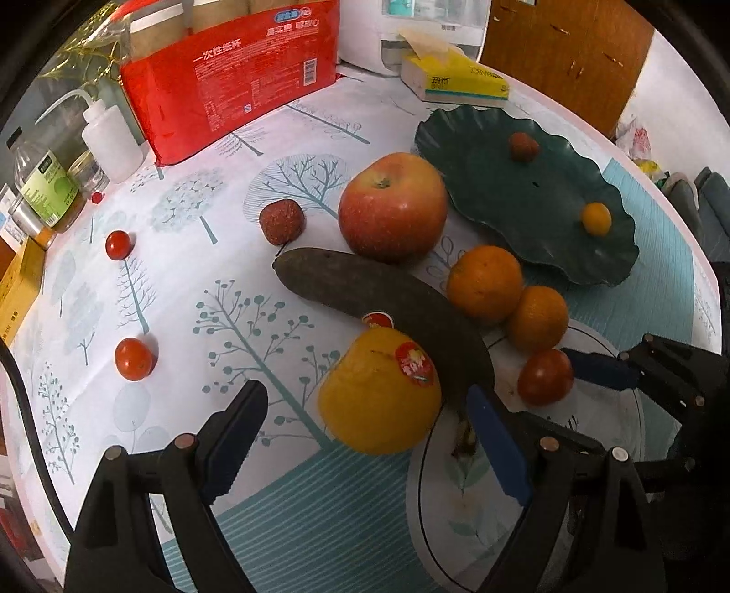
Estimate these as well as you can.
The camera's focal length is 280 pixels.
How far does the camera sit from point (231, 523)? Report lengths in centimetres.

11.1 centimetres

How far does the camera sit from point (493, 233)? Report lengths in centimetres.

19.4 centimetres

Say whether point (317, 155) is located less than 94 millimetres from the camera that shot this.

no

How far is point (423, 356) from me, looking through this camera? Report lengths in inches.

4.5 inches

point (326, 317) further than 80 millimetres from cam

yes

